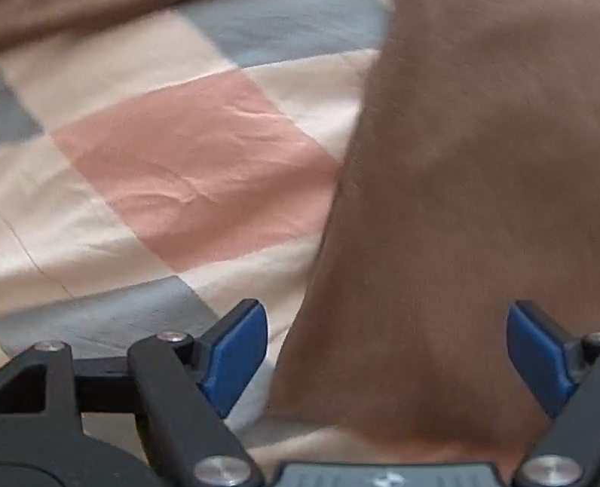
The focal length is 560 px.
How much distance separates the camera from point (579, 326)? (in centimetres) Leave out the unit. 34.1
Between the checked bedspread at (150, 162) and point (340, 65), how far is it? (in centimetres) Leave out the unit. 14.5
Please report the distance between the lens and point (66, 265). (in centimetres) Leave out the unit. 33.9
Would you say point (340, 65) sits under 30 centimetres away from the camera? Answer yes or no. No.
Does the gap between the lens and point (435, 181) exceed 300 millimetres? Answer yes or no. Yes.
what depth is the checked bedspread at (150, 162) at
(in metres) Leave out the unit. 0.351
